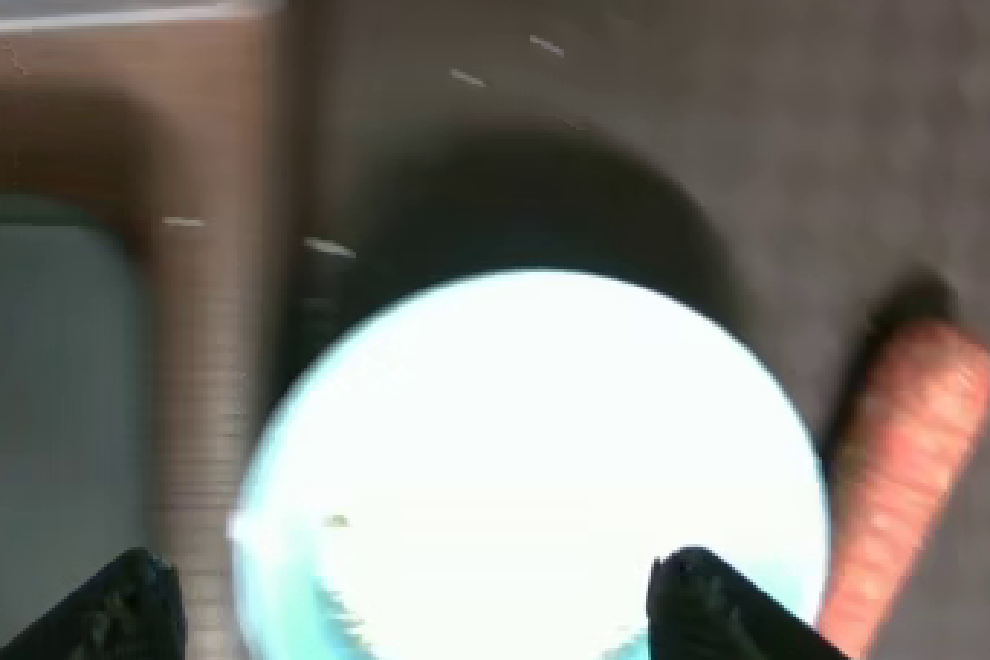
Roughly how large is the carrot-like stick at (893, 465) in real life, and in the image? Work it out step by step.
Actual span ≈ 7.5 cm
Endpoints: (822, 608), (961, 331)
Span in pixels = √((961 − 822)² + (608 − 331)²) = 310 px
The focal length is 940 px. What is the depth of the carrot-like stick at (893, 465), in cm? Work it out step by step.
Distance from the camera = focal length × actual span ÷ span in pixels = 940 × 7.5 ÷ 310 = 22.7 cm
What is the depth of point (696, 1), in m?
0.229
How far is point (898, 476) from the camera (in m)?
0.221
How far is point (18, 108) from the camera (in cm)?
22.5
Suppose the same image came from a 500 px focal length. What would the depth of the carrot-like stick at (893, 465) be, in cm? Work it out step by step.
Distance from the camera = focal length × actual span ÷ span in pixels = 500 × 7.5 ÷ 310 = 12.1 cm
